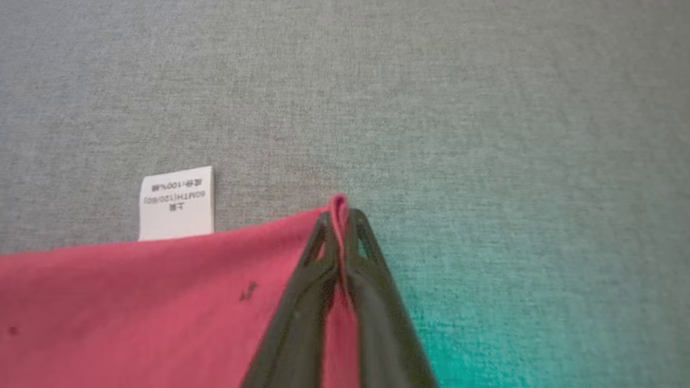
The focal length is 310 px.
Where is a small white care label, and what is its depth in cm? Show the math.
Position in the image: (175, 193)
Edges: (139, 206), (213, 200)
Size in pixels = sqrt((213 - 139)^2 + (206 - 200)^2) = 74 px
Actual size: about 2.7 cm
Depth = focal length * actual size / size in pixels = 310 * 2.7 / 74 = 11.3 cm
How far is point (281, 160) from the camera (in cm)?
11.8
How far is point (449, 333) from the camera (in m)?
0.095
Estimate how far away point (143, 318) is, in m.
0.097
